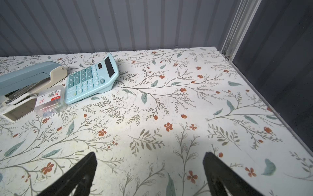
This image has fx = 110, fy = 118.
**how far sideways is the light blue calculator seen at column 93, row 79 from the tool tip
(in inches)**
6.1 in to the left

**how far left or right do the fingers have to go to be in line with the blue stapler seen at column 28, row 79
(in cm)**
30.7 cm to the left

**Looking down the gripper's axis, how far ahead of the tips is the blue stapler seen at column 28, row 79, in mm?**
around 195 mm

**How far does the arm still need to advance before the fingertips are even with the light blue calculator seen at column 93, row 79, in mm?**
around 209 mm

